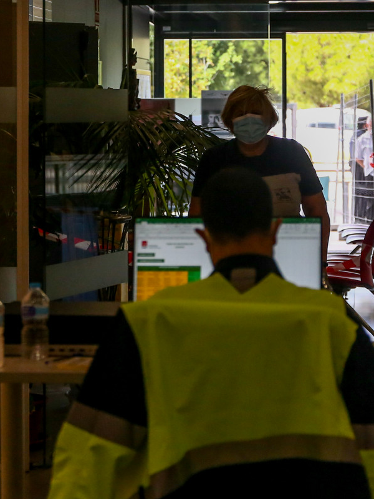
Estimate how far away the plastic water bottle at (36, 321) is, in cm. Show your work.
Edge pixels: (34, 282), (34, 360)
True size ≈ 19.8 cm
Size in the image = 360 - 282 = 78 px
Focal length ≈ 1710 px
Distance from the camera = focal length × true size / size in the image = 1710 × 19.8 / 78 = 434.1 cm
